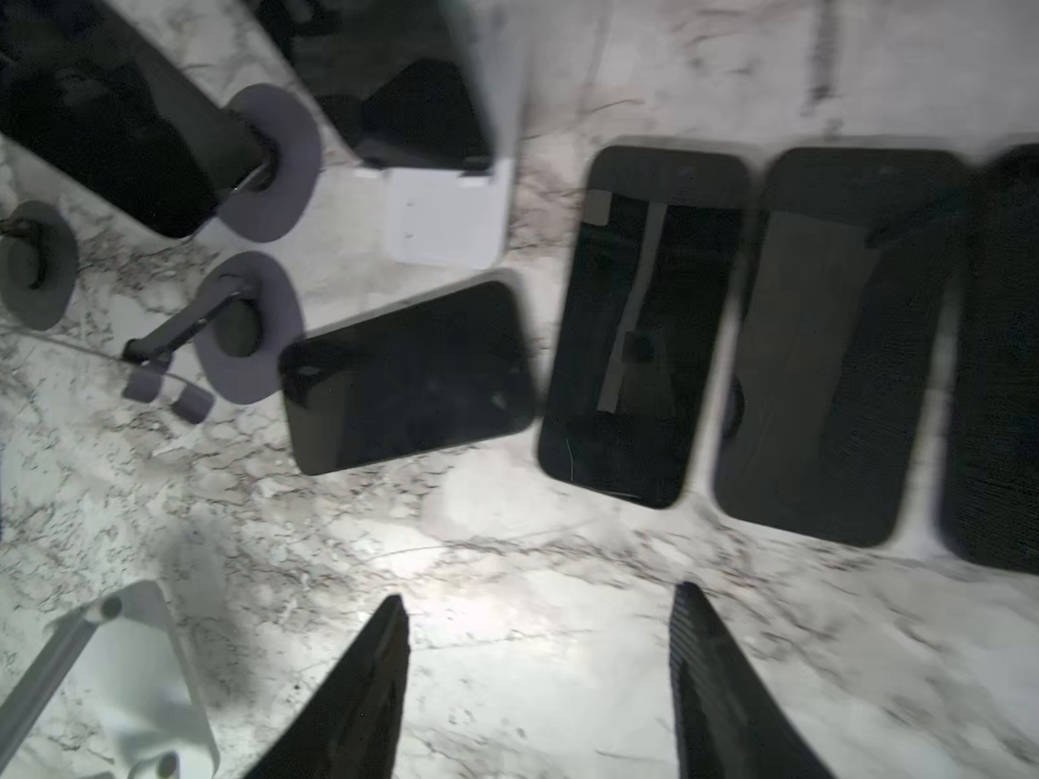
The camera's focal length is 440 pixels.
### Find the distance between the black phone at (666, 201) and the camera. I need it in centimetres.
19.2 cm or so.

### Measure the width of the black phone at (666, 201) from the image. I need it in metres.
Best guess: 0.067 m.

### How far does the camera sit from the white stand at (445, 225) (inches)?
8.7 in.

